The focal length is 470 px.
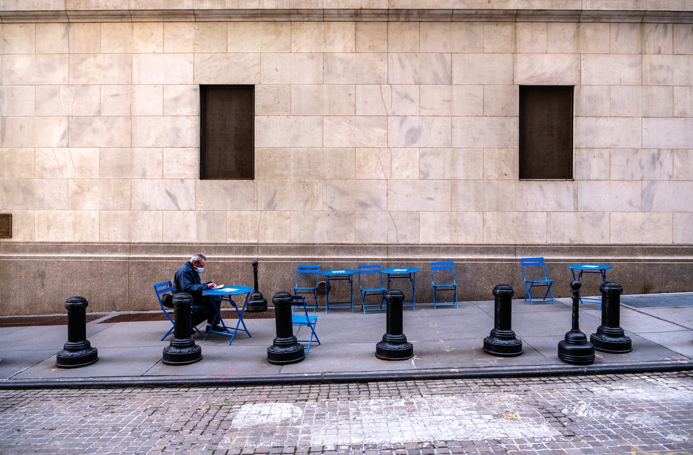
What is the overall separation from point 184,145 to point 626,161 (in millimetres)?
10130

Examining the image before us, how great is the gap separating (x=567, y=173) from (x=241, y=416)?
925 centimetres

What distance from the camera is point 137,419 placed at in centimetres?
491

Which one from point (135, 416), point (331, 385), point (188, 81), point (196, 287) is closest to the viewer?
point (135, 416)

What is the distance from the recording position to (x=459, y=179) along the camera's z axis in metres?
10.8

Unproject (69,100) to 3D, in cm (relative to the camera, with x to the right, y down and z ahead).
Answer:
(-631, -288, 1068)

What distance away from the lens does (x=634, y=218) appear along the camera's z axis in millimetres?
10805

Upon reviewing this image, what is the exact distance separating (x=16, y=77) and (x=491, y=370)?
11724mm

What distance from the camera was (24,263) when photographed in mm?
10562

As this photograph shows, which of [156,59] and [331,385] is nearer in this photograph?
[331,385]

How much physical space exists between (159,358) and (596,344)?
21.4 feet

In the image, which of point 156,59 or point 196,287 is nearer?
point 196,287

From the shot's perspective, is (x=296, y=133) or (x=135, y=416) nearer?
(x=135, y=416)

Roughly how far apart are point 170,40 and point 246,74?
6.19 ft

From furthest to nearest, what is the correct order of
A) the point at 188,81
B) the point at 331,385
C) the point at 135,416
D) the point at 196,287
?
the point at 188,81 > the point at 196,287 > the point at 331,385 > the point at 135,416

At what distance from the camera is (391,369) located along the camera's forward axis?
247 inches

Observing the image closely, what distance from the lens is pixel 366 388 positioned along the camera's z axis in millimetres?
5793

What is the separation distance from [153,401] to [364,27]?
8803 mm

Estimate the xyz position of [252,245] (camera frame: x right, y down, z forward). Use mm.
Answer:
(-2150, 421, 10727)

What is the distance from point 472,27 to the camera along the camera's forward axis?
10.7 meters

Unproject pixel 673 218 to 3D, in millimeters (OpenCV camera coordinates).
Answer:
(7559, -216, 10812)

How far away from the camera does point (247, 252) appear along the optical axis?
35.2 ft

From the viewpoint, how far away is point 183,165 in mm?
10680
